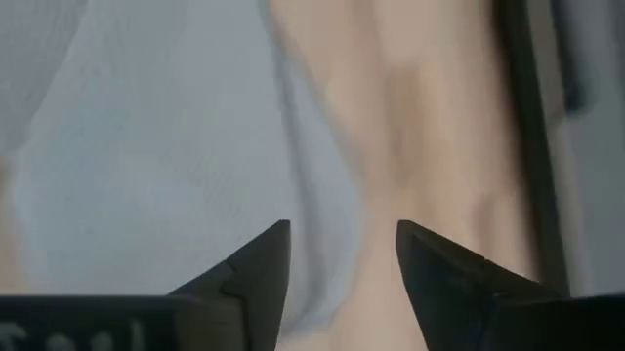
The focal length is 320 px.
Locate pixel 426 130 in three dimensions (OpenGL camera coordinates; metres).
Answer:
(0.086, 0.036, -0.240)

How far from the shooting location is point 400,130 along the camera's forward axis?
9.31 inches

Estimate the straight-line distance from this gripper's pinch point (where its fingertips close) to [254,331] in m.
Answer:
0.052

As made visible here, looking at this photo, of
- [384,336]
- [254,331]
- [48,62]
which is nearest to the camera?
[254,331]

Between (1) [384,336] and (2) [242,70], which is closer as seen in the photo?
(2) [242,70]

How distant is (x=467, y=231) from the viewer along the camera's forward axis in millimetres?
250

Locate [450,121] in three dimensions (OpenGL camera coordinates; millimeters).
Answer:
(106, 43, -244)

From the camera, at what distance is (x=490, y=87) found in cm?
25.0

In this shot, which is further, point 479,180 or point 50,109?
point 479,180

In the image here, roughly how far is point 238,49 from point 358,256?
0.552ft

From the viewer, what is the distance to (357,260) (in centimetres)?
23.3

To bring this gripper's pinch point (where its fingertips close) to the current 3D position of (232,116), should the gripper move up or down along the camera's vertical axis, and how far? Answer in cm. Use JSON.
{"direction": "up", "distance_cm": 5.9}

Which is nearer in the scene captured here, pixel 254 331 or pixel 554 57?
pixel 254 331

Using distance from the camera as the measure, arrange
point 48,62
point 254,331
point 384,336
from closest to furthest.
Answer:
point 254,331, point 48,62, point 384,336

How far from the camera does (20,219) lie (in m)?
0.189

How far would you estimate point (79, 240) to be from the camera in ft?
0.643

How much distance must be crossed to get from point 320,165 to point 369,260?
80mm

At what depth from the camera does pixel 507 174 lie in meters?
0.255

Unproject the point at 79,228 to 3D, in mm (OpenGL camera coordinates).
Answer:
(-146, -32, -196)

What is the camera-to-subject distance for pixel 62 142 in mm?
193

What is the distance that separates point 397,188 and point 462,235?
0.219ft

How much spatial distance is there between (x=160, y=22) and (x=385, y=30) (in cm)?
15.4

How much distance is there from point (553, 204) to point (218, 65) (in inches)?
10.76

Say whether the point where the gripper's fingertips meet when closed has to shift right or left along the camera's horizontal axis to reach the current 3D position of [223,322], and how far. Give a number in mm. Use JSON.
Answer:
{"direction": "left", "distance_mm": 24}

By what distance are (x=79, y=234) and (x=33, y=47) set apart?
0.116m

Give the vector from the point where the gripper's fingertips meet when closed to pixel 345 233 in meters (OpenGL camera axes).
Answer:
(0.013, -0.022, -0.121)

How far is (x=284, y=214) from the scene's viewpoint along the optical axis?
0.726 ft
